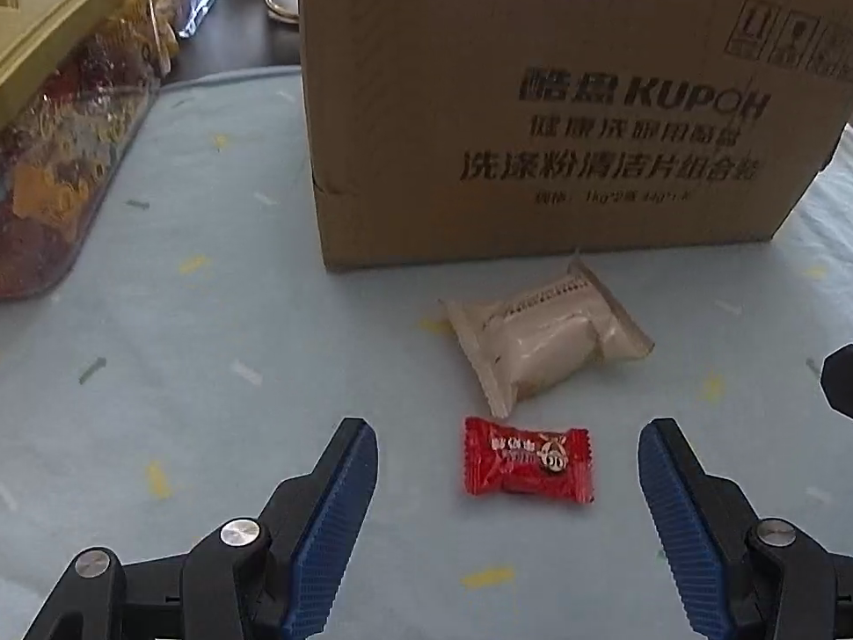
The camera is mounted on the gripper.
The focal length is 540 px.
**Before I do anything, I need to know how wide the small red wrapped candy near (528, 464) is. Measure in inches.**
0.8 in

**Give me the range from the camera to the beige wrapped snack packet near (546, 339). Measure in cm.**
18.0 cm

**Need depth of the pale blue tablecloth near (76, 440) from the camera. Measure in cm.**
14.6 cm

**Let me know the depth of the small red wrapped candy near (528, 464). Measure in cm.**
16.1 cm

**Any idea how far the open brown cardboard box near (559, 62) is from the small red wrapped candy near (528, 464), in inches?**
4.9 in

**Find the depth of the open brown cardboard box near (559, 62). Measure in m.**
0.158 m

